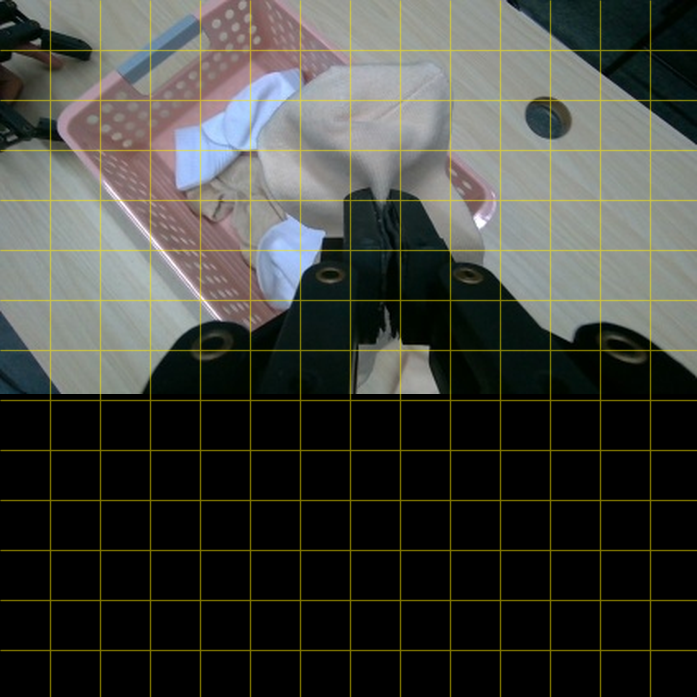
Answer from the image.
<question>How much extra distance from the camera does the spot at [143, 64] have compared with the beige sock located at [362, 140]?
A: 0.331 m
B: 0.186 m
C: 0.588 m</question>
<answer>B</answer>
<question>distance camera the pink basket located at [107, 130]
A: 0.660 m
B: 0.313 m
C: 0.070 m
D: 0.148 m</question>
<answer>B</answer>
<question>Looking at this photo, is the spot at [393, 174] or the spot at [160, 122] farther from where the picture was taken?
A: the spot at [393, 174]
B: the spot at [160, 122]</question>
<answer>B</answer>
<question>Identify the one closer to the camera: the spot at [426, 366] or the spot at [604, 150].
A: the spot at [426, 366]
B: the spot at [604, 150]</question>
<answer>A</answer>
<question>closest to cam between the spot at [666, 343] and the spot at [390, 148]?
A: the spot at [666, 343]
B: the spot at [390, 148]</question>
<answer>B</answer>
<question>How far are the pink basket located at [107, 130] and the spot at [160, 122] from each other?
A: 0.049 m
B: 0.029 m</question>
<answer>A</answer>
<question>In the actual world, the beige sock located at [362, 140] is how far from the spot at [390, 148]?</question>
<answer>0.009 m</answer>
